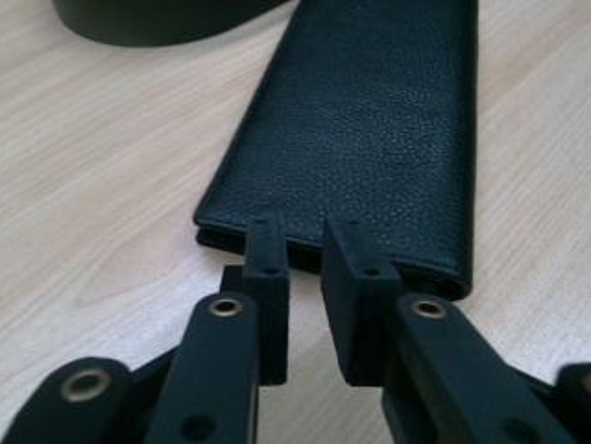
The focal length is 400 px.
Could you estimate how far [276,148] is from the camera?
15.9 centimetres

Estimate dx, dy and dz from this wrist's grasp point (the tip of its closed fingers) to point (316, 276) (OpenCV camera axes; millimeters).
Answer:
(6, 10, 19)

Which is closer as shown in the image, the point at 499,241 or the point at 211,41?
the point at 499,241

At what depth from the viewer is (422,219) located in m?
0.14

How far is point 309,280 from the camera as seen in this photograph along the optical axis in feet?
0.43

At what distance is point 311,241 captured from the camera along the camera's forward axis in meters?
0.12

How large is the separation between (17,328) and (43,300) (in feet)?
0.04

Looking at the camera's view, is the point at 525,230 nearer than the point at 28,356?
No

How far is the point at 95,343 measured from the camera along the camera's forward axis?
0.13 m

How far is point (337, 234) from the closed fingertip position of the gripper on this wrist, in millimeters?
25

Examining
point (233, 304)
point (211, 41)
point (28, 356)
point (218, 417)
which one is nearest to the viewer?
point (218, 417)

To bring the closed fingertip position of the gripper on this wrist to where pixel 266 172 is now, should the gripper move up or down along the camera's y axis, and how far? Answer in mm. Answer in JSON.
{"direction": "up", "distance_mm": 26}

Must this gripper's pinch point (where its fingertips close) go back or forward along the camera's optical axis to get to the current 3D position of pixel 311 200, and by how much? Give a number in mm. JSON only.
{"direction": "forward", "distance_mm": 23}

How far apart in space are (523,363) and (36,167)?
20.0cm

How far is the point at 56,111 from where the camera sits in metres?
0.19

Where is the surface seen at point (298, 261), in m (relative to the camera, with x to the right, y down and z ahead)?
(0.001, 0.013, 0.132)

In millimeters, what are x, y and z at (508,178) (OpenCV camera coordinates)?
(87, -18, 171)

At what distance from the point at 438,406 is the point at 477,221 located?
0.12m

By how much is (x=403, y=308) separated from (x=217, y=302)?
33 mm

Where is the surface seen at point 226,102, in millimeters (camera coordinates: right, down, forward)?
(-34, -59, 196)

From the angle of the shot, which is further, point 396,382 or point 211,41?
point 211,41

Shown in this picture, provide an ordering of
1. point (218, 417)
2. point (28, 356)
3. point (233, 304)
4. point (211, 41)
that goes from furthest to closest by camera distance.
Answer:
point (211, 41) → point (28, 356) → point (233, 304) → point (218, 417)

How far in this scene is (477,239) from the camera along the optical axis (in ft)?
0.50

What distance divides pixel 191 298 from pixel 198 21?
0.16 m

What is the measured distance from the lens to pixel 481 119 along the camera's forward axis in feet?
0.63

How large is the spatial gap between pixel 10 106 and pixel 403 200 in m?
0.20

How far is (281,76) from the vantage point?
7.23 inches
